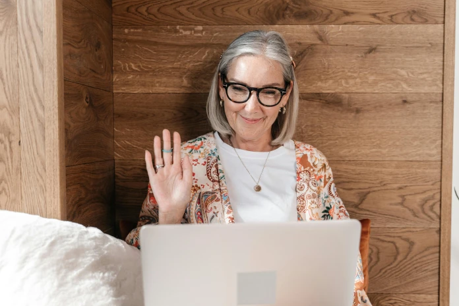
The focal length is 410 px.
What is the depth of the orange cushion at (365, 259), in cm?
149.4
